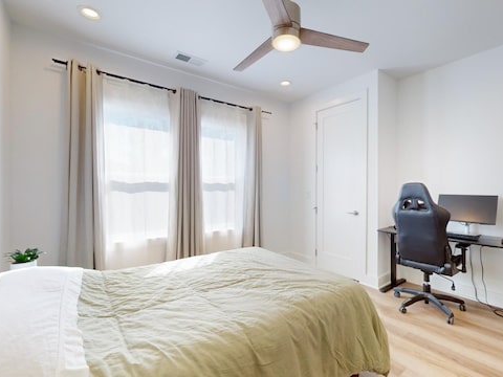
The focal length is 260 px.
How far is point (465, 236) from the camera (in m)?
2.555
